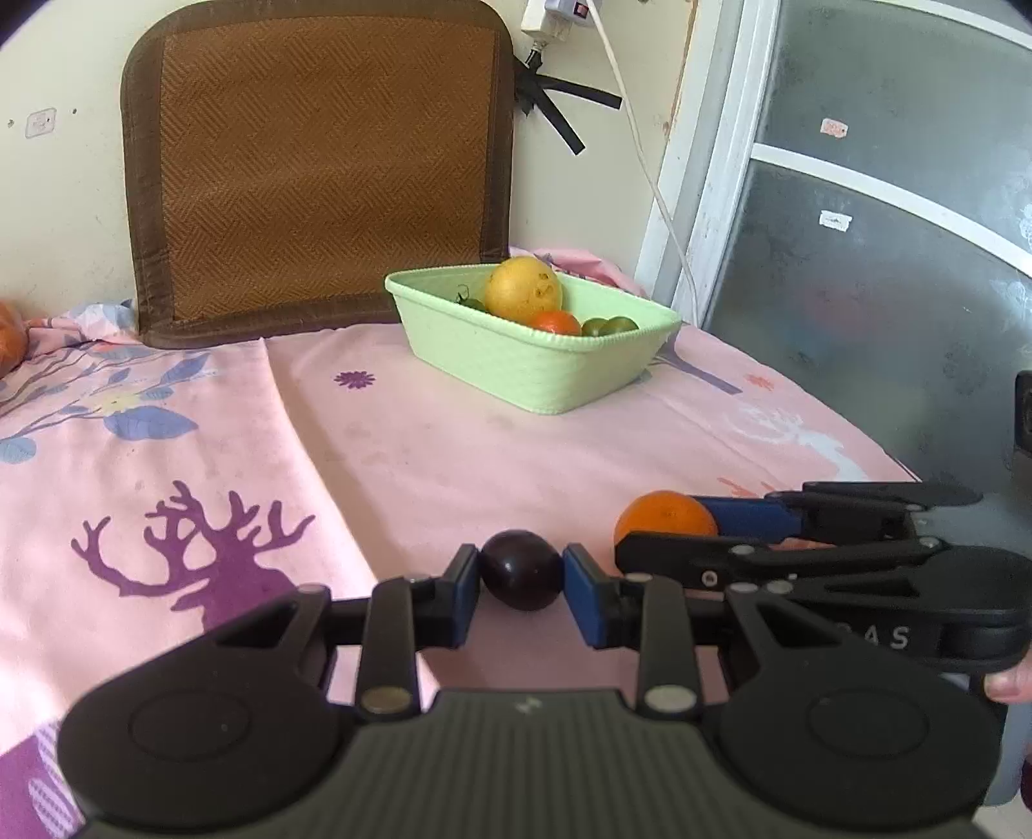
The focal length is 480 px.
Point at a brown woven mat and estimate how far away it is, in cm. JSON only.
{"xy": [316, 162], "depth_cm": 35.4}
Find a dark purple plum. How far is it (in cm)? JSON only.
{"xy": [522, 570], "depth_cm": 14.4}
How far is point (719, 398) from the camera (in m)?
0.360
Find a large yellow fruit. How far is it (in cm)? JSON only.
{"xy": [522, 286], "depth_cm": 36.4}
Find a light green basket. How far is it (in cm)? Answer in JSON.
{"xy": [516, 362], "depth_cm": 26.3}
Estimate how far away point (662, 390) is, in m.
0.352
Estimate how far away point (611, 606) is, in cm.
10.7
